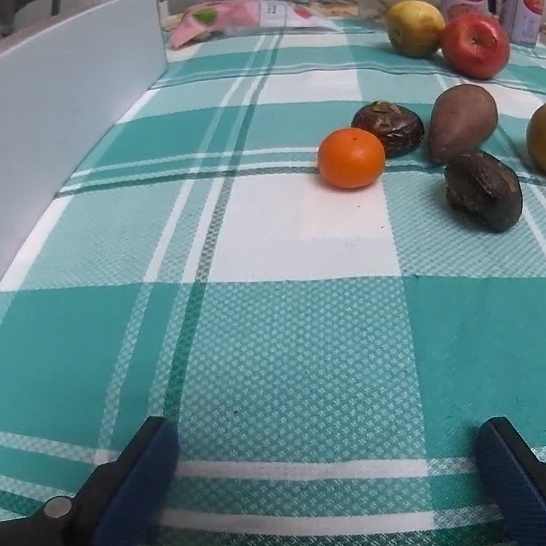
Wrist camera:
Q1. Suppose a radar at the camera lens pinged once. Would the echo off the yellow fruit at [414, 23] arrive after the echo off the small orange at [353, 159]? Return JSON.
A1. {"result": "yes"}

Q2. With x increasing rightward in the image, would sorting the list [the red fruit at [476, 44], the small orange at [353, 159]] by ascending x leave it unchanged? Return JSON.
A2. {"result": "no"}

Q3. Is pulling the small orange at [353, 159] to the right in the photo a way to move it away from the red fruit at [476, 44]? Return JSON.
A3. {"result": "no"}

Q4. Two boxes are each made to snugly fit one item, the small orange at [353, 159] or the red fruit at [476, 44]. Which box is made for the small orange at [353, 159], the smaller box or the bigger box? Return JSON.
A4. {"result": "the smaller box"}

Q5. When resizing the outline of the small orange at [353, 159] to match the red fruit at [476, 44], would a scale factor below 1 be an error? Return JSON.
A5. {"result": "yes"}

